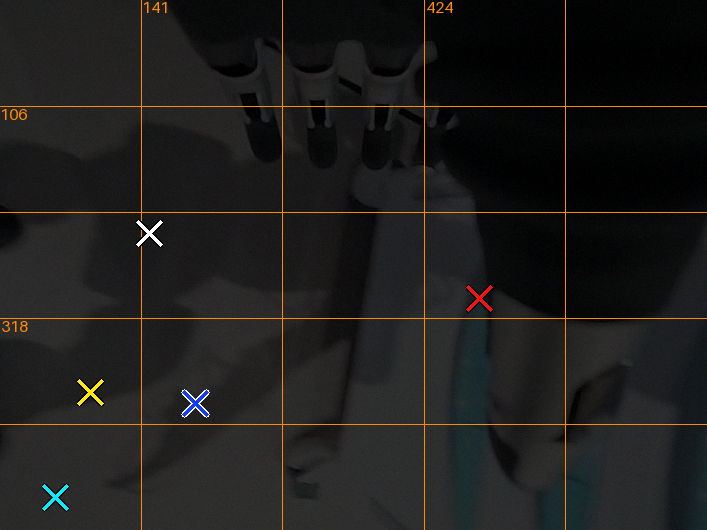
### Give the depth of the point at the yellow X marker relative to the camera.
51.8 cm

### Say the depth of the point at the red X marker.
46.6 cm

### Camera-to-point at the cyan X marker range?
49.0 cm

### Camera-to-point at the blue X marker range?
59.3 cm

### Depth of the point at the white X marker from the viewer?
56.4 cm

